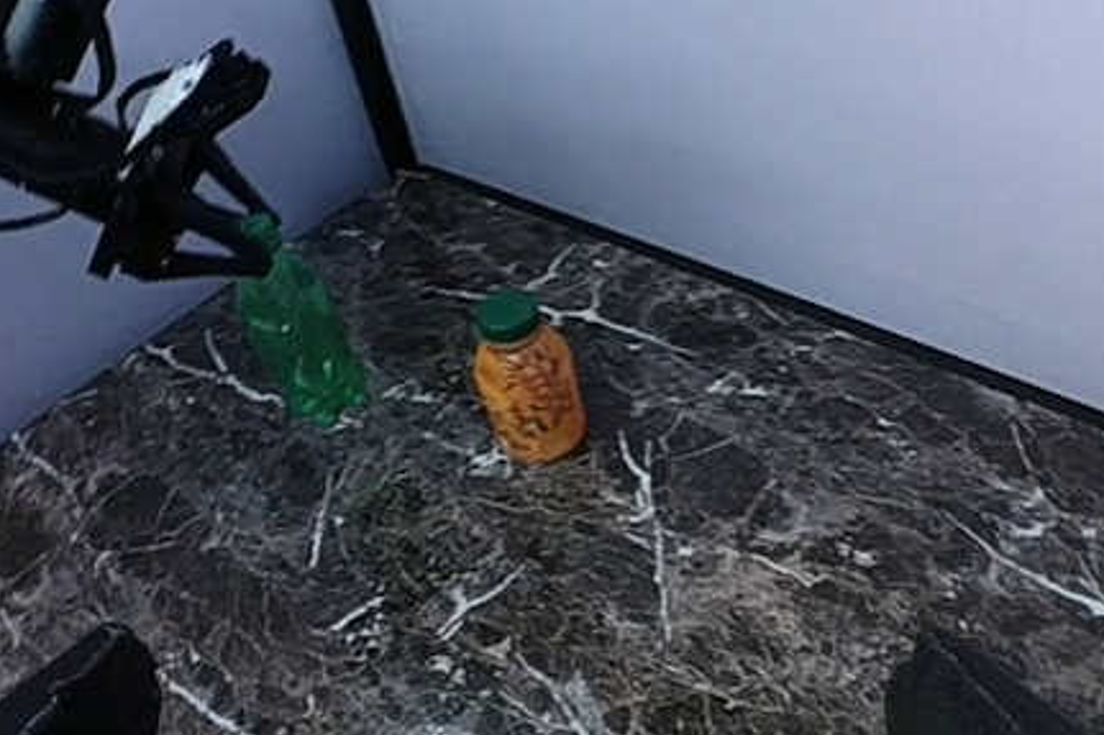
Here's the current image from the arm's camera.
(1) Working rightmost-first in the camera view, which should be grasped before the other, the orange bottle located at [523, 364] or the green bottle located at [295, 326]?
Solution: The orange bottle
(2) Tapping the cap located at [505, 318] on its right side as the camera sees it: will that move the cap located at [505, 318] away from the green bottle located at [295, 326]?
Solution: No
